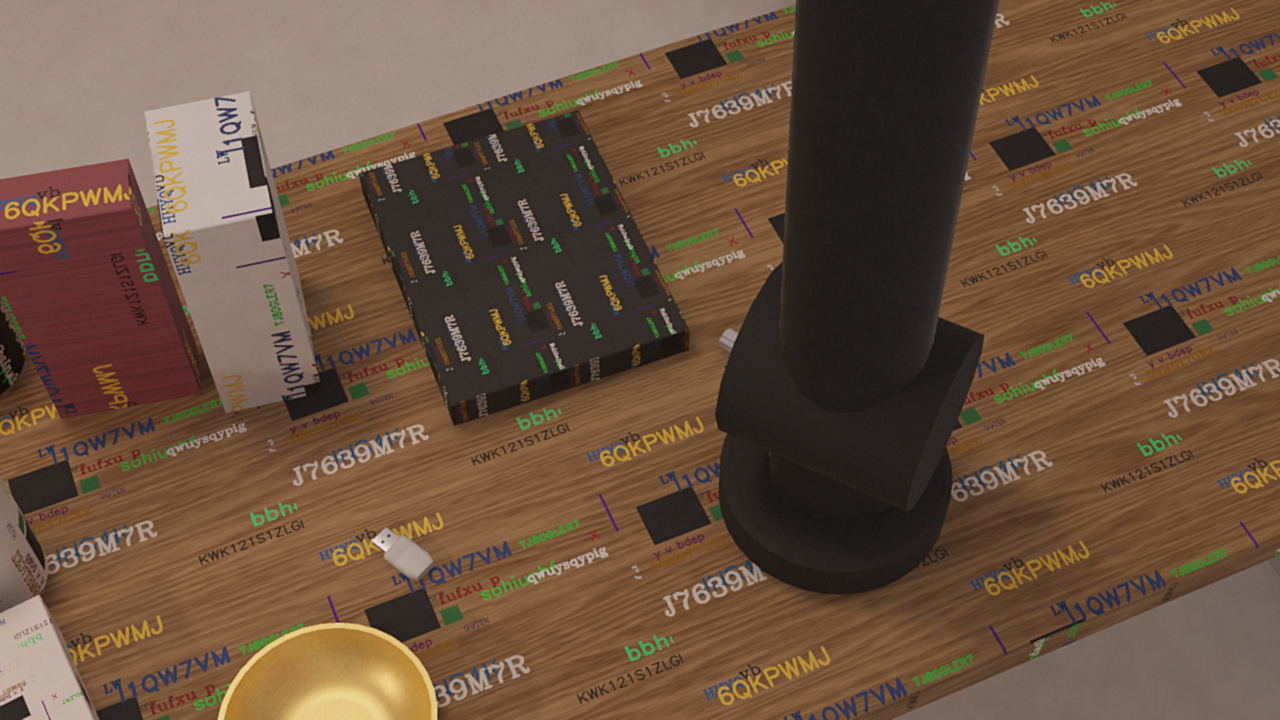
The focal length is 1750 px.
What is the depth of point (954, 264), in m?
1.16
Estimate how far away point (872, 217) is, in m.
0.76
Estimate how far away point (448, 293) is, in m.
1.11
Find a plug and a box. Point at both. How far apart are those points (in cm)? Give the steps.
Plug: pixel (403, 554), depth ≈ 102.4 cm
Box: pixel (521, 266), depth ≈ 112.7 cm
Offset in the image plane ≈ 18.5 cm
Depth offset = 112.7 − 102.4 = 10.3 cm
Total distance = √(offset in the image plane² + depth offset²) = √(18.5² + 10.3²) = 21.2 cm
